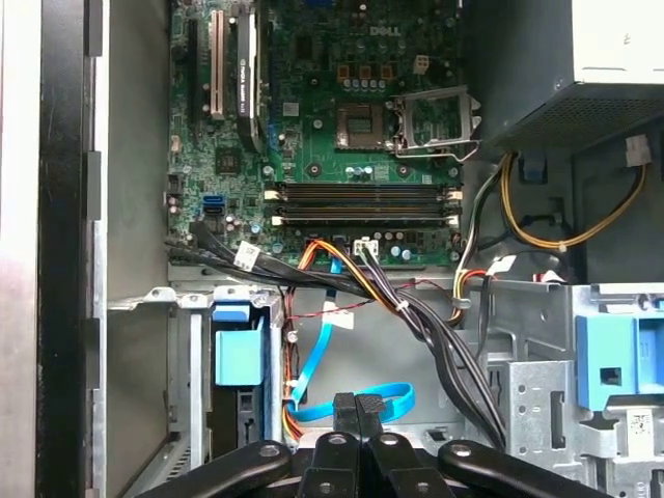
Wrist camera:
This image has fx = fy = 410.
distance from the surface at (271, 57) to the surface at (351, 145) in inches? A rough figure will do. 4 in
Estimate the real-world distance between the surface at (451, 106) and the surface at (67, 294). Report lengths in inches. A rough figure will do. 12 in
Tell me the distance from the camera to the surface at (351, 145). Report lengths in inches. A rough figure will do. 14 in
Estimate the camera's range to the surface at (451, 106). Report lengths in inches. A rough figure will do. 13 in
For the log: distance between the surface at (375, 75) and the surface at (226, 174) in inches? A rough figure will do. 6 in
